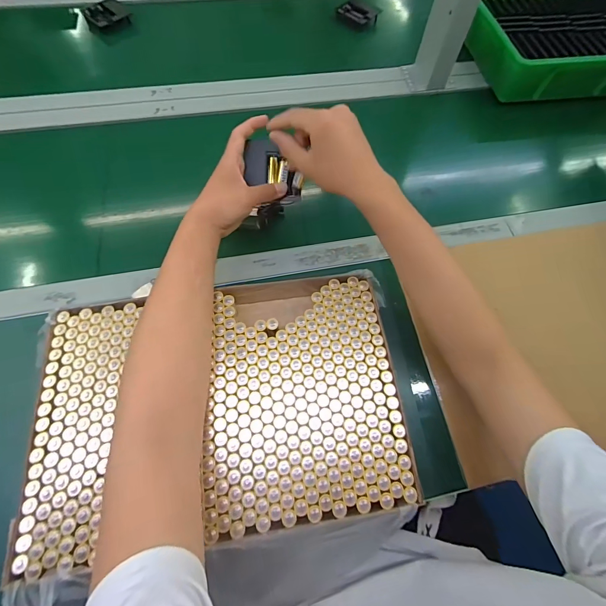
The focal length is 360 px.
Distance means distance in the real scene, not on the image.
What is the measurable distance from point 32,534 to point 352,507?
294 millimetres

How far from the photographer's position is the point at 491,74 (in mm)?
630

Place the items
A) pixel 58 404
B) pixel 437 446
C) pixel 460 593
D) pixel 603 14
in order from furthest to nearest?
1. pixel 603 14
2. pixel 437 446
3. pixel 58 404
4. pixel 460 593

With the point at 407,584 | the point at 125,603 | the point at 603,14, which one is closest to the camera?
the point at 125,603

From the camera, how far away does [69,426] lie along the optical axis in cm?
39.2

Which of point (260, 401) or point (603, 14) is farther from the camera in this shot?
point (603, 14)

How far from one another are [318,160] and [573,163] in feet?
2.728

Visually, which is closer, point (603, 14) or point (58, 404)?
point (58, 404)

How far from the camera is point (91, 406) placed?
40.0cm

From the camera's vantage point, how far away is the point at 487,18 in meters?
0.603

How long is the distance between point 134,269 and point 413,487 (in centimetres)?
46.1

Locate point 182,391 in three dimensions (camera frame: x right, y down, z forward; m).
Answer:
(-0.111, 0.079, 0.350)

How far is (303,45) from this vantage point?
2.880 ft

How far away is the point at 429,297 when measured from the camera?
1.350ft

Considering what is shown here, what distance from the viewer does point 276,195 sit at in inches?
17.43

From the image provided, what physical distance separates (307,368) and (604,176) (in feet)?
2.735

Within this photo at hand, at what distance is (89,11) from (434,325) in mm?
939

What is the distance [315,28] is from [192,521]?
1056mm

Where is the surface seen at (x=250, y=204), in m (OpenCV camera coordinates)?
(-0.064, -0.123, 0.428)

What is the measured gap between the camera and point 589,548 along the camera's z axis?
267mm

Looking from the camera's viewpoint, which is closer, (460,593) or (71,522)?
(460,593)

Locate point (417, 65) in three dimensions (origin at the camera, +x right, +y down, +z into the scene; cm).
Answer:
(22.9, -47.4, 64.4)

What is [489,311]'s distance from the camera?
38.9cm
